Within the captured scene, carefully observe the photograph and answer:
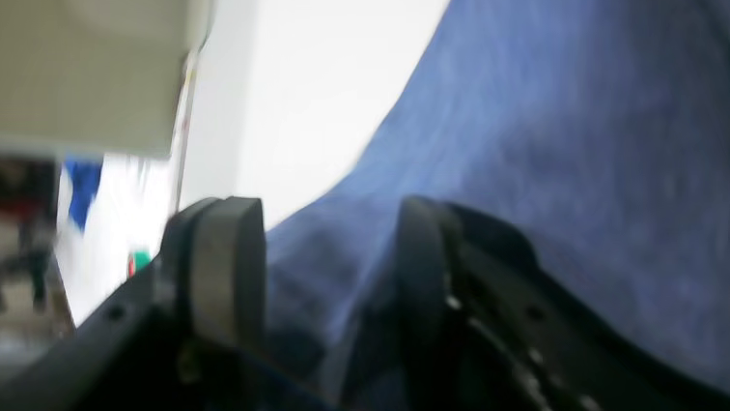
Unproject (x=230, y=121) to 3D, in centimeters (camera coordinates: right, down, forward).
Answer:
(-9.4, -5.7, 37.6)

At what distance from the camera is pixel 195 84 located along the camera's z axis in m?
0.455

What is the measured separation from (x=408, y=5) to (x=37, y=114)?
1.142 ft

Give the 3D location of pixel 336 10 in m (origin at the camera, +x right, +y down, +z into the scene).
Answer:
(-0.014, -0.094, 0.270)

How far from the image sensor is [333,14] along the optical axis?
0.272 metres

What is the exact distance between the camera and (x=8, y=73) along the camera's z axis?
1.352 ft

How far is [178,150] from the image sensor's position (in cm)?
47.5

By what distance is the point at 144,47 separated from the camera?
1.453 feet

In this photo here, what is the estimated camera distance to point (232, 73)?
15.13 inches

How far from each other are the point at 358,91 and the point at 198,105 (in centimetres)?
24.1

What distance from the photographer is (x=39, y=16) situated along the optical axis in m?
0.408

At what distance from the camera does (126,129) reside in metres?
0.457

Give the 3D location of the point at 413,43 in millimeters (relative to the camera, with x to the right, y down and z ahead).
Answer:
(19, -63, 215)

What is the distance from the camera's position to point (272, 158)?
12.20 inches
